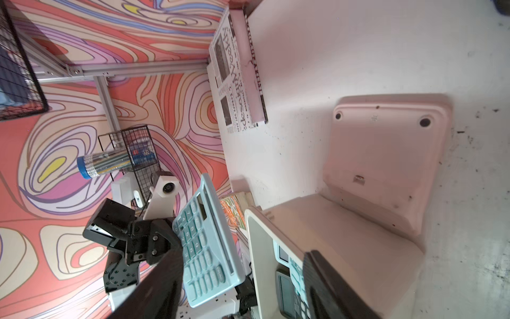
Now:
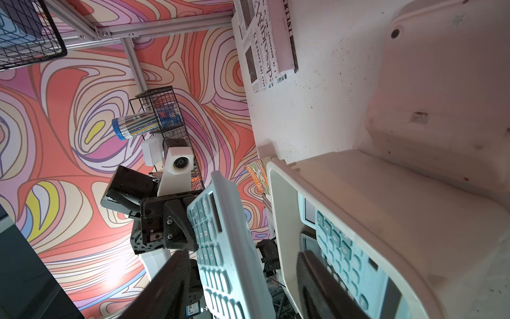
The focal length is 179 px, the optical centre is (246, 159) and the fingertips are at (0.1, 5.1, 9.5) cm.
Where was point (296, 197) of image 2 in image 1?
[271, 241]
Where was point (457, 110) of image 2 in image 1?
[381, 178]
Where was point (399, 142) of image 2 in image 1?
[348, 194]
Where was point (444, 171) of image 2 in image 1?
[379, 218]
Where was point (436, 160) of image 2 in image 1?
[373, 210]
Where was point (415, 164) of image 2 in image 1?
[361, 211]
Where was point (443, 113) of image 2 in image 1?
[374, 178]
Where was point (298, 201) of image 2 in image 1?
[273, 242]
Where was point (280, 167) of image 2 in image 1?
[257, 215]
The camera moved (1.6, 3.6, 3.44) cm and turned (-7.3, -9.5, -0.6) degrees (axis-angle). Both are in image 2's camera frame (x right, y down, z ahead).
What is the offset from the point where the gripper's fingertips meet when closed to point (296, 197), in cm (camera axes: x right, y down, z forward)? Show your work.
Same point in image 1: (271, 241)
Lens distortion: small, but non-square pixels can throw off triangulation
Depth by eye ≈ 31.1 cm
Right of the camera ≈ 8.8 cm
Down from the camera ≈ 6.3 cm
From the fingertips = (right, down, depth) - fingertips = (8.8, 6.3, 31.1) - (0.1, 5.1, 9.5) = (8.7, 1.2, 21.6) cm
Would closing now pinch that exact spot? no
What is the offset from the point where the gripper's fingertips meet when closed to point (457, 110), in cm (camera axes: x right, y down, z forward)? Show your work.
Same point in image 1: (381, 178)
Lens distortion: small, but non-square pixels can throw off triangulation
Depth by eye ≈ 14.8 cm
Right of the camera ≈ 17.6 cm
Down from the camera ≈ -3.8 cm
From the fingertips = (right, down, depth) - fingertips = (17.6, -3.8, 14.8) - (0.1, 5.1, 9.5) = (17.5, -8.9, 5.3) cm
Would closing now pinch that exact spot? no
